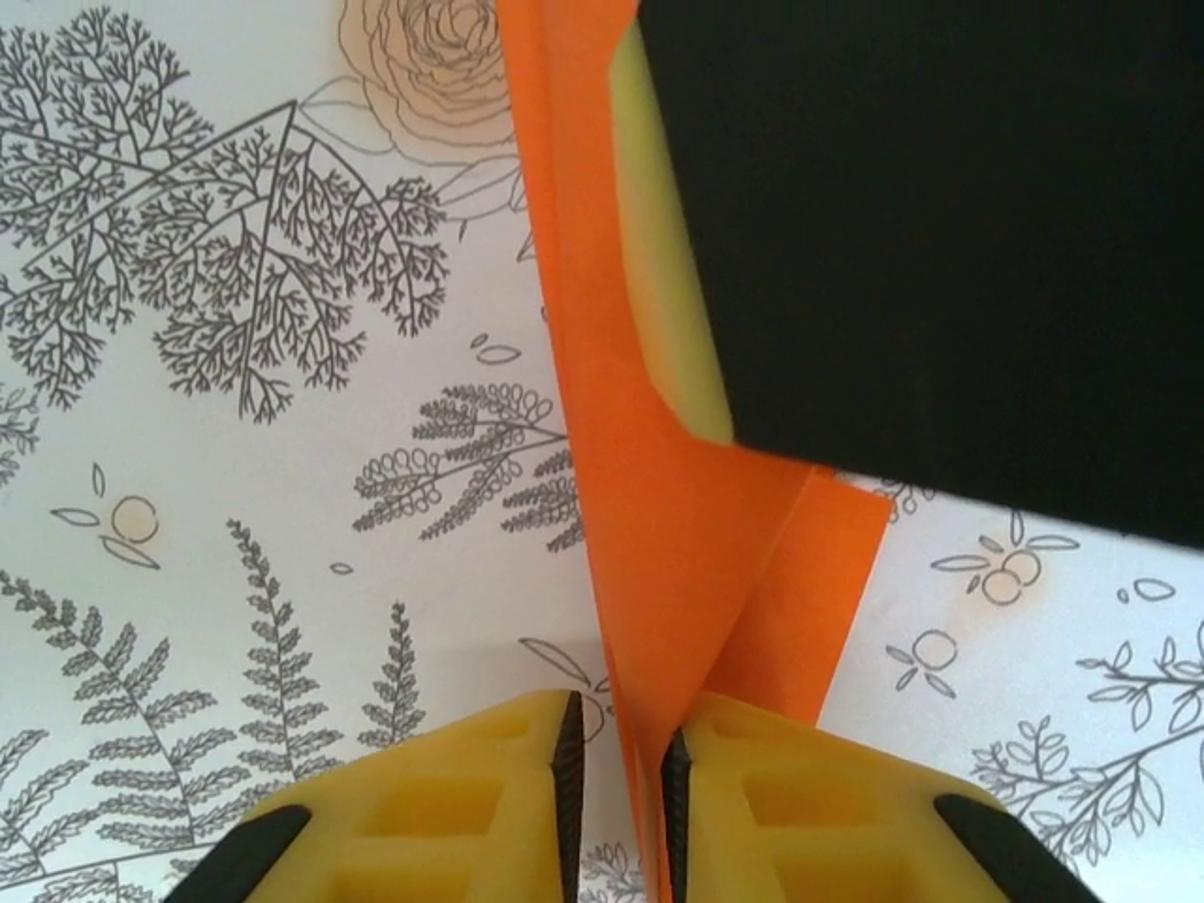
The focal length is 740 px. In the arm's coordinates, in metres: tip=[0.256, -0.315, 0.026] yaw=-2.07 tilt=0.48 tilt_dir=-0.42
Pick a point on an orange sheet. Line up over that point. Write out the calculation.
Orange sheet: pixel (728, 554)
Going straight down, the gripper lands at: (622, 720)
Offset right in the picture ≈ 0.013 m
Offset up in the picture ≈ 0.022 m
Picture right, in the arm's axes = (cos(yaw), sin(yaw)) = (cos(-2.07), sin(-2.07)) = (-0.479, -0.878)
Picture up, in the arm's axes = (-sin(yaw), cos(yaw)) = (0.878, -0.479)
Move = offset right × picture right + offset up × picture up = 0.013 × (-0.479, -0.878) + 0.022 × (0.878, -0.479) = (0.013, -0.022) m
Goal = tip + move = (0.256, -0.315) + (0.013, -0.022) = (0.269, -0.337) m
Length of the move = √(0.013² + (-0.022)²) = 0.026 m
Lined up to begin with (within 0.02 m)? 0.026 ≥ 0.02, so no
